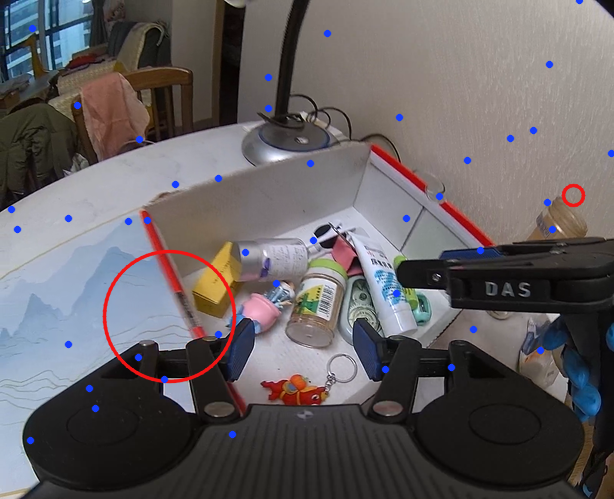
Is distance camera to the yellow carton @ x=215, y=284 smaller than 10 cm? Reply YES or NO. NO
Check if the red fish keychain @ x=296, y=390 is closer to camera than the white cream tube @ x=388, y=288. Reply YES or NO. YES
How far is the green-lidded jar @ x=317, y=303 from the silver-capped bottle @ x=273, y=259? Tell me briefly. Straight line: 5.7 cm.
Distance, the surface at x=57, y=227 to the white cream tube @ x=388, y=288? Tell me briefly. approx 46.3 cm
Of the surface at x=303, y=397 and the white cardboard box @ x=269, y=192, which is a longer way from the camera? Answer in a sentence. The white cardboard box @ x=269, y=192 lies farther out.
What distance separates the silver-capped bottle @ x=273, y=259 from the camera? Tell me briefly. 26.2 cm or so.
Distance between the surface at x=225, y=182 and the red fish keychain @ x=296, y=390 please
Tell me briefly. Straight line: 19.9 cm.
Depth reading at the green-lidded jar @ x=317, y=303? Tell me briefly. About 25.7 cm from the camera.
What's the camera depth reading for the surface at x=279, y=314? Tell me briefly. 27.0 cm, roughly.
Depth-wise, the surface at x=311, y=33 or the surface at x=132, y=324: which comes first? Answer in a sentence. The surface at x=132, y=324 is closer.
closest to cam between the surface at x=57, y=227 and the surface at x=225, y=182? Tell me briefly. Closer: the surface at x=225, y=182
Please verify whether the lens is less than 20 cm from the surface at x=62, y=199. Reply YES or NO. NO
